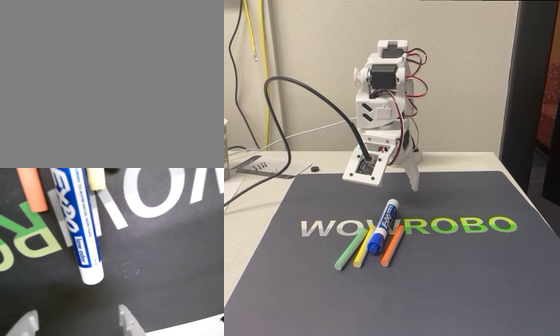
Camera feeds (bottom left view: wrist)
The camera is separated from the blue marker at column 78, row 228 by 7.1 centimetres.
The depth of point column 216, row 263 is 11.7 centimetres.
By my estimate, point column 123, row 186 is 7.6 centimetres from the camera.
Comparing point column 60, row 300 and point column 5, row 190, the smaller distance from the camera belongs to point column 5, row 190.
Point column 172, row 284 is at a depth of 13.1 centimetres.
Between point column 40, row 193 and the blue marker at column 78, row 228, the distance is 2.9 centimetres.
Measured in 3D, the distance from point column 123, row 186 to point column 216, row 263 is 11.5 centimetres.
The depth at point column 68, row 246 is 9.7 centimetres.
